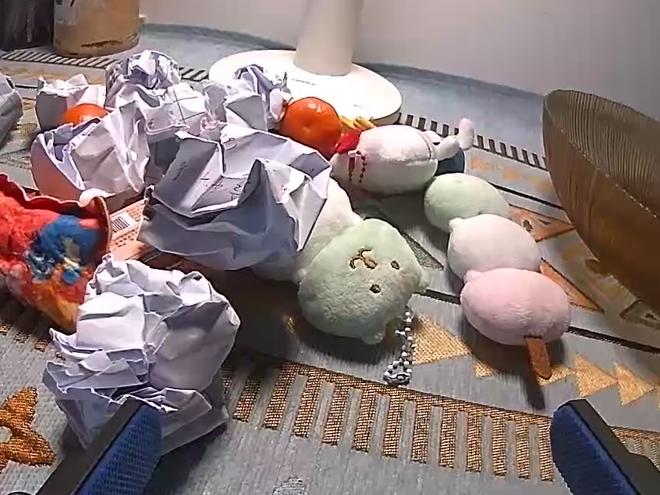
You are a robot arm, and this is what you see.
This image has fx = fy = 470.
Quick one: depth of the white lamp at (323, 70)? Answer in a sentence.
The white lamp at (323, 70) sits about 37.0cm away.

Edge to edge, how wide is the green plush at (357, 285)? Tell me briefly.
About 5.1cm, judging by the image.

